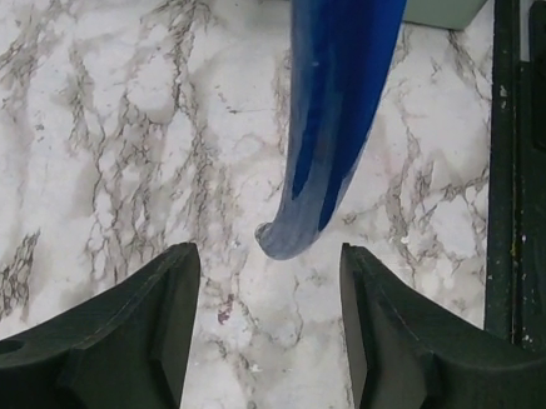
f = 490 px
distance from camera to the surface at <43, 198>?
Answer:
42.7 cm
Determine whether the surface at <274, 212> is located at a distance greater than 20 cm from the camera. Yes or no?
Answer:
yes
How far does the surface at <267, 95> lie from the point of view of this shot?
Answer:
48.0 cm
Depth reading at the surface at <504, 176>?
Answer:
45.6 cm
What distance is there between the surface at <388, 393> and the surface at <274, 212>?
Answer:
34.9 cm
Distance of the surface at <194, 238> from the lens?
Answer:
41.8 cm
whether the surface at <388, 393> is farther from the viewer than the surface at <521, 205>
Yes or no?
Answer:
no
